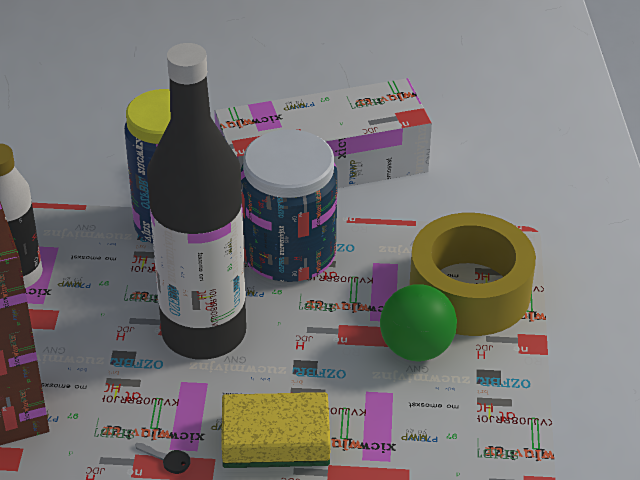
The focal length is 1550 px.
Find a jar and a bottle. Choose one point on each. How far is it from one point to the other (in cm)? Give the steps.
Jar: pixel (289, 205), depth ≈ 135.8 cm
Bottle: pixel (196, 219), depth ≈ 124.5 cm
Offset across the image ≈ 7.4 cm
Depth offset = 135.8 − 124.5 = 11.3 cm
Distance = √(offset across the image² + depth offset²) = √(7.4² + 11.3²) = 13.5 cm
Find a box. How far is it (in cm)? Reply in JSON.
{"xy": [350, 124], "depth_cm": 149.7}
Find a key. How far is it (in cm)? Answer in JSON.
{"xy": [168, 459], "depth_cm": 127.2}
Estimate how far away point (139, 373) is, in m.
1.346
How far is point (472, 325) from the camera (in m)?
1.372
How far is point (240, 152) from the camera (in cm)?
146.5
